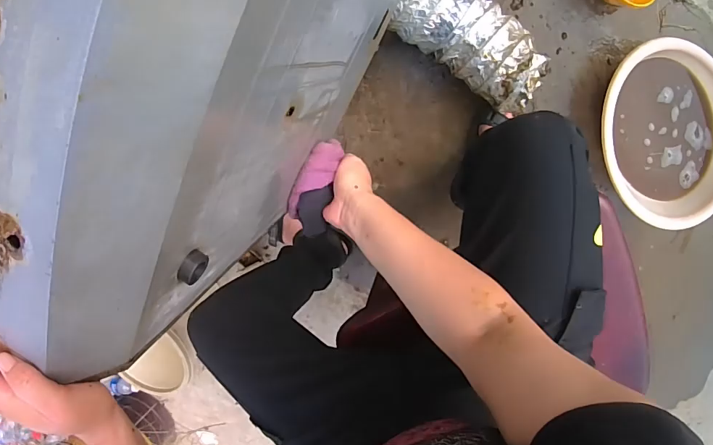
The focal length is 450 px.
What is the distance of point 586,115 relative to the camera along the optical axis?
830 millimetres

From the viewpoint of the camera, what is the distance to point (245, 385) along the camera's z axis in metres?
0.591

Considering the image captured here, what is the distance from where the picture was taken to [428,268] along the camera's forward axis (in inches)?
16.35

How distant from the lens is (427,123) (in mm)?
892

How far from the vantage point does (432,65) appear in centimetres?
85.5

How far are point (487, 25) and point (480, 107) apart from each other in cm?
20.4

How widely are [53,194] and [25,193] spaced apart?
0.017 metres

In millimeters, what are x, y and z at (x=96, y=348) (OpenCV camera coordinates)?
(-152, 75, 225)

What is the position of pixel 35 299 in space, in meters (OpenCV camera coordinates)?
(-0.154, 0.037, 0.173)

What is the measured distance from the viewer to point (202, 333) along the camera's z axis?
635mm

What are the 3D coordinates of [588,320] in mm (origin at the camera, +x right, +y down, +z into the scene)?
(251, 94, 418)

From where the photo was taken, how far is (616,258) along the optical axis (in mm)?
502

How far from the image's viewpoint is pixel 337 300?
3.543ft

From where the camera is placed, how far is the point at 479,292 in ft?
1.262
